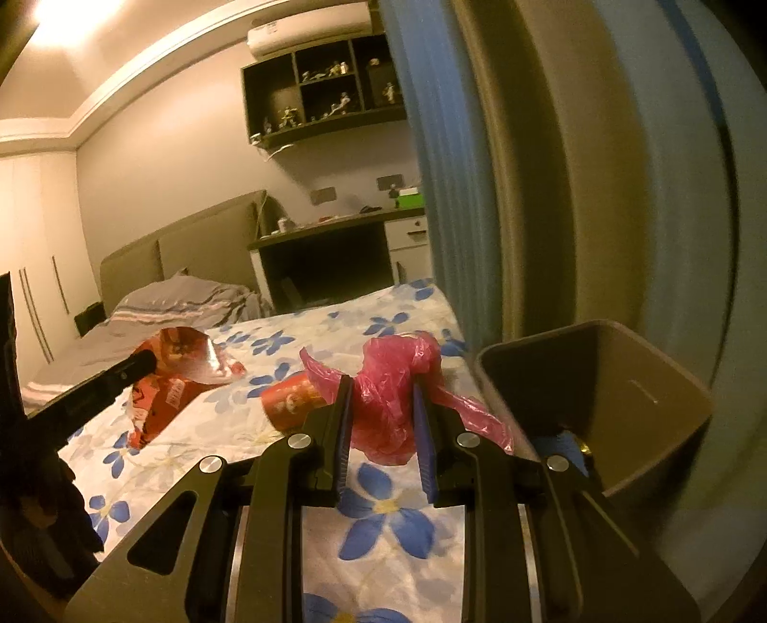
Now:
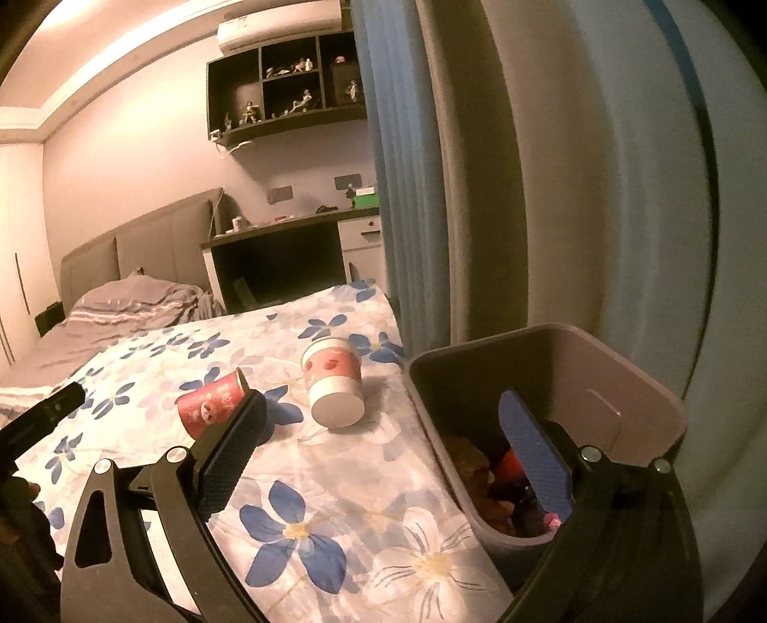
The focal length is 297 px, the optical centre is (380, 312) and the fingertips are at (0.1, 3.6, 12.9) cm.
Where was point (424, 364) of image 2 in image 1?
[487, 358]
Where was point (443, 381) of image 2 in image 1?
[505, 373]
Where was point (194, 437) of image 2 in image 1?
[278, 428]
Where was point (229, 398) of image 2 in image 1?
[315, 390]
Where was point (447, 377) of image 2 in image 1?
[508, 369]
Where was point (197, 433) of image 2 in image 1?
[282, 423]
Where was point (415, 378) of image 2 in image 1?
[483, 370]
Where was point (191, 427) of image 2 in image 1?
[276, 418]
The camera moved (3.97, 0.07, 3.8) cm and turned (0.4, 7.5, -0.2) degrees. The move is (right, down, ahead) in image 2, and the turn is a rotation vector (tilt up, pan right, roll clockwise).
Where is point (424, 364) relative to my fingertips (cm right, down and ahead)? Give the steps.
Match in image 1: (487, 358)
Lens distortion: too large to triangulate
Depth by eye: about 30.9 cm
Right of the camera = (x - centre x) * depth / focal length = (424 - 380) * 30.9 / 297 = 4.6 cm
Down from the camera = (y - centre y) * depth / focal length = (364 - 312) * 30.9 / 297 = 5.4 cm
Offset = (right, down, depth) - fingertips = (4.6, 5.4, 30.9) - (0.1, 3.6, 12.9) = (4.5, 1.8, 18.0) cm
Would closing now pinch that exact spot? no
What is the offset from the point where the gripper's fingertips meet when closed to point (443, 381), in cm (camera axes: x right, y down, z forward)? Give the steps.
Match in image 1: (505, 373)
Lens distortion: too large to triangulate
Depth by eye: about 32.1 cm
Right of the camera: about 7.0 cm
Down from the camera: about 7.7 cm
Offset = (right, down, depth) - fingertips = (7.0, 7.7, 32.1) - (0.1, 3.6, 12.9) = (6.9, 4.1, 19.2) cm
Would closing now pinch that exact spot? no
